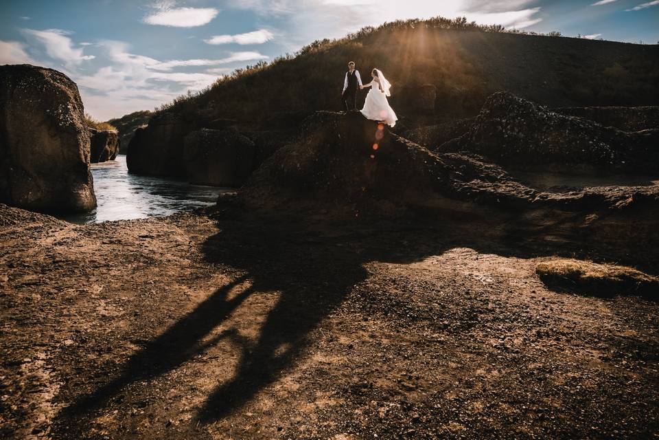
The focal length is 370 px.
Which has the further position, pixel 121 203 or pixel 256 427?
pixel 121 203

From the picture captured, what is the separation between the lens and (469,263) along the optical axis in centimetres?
585

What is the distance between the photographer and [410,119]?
19.7 meters

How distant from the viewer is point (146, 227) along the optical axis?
7641 mm

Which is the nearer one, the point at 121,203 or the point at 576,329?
the point at 576,329

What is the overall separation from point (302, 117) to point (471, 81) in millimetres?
11794

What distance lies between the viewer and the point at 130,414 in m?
2.80

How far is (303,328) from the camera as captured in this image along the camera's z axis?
13.7 ft

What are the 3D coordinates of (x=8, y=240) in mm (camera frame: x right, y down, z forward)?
(-5520, 360, 6305)

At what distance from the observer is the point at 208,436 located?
2619mm

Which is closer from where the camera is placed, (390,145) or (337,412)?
(337,412)

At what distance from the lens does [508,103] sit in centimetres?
1080

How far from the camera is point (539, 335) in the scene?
3.84 meters

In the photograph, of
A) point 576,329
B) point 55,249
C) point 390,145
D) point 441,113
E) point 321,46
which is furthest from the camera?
point 321,46

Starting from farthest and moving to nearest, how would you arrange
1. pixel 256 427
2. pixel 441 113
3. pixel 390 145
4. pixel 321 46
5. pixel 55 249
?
pixel 321 46 → pixel 441 113 → pixel 390 145 → pixel 55 249 → pixel 256 427

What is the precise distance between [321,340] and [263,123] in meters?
19.4

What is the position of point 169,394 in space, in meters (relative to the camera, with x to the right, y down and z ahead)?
(-1.33, 1.45, 3.03)

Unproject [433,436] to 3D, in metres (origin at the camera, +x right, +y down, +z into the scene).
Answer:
(0.74, 1.54, 2.62)

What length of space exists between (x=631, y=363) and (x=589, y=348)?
1.07ft

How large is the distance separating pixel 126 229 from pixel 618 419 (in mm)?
7862

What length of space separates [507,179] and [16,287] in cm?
945

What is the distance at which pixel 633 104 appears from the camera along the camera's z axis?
22422 millimetres

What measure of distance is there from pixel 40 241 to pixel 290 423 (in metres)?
6.05
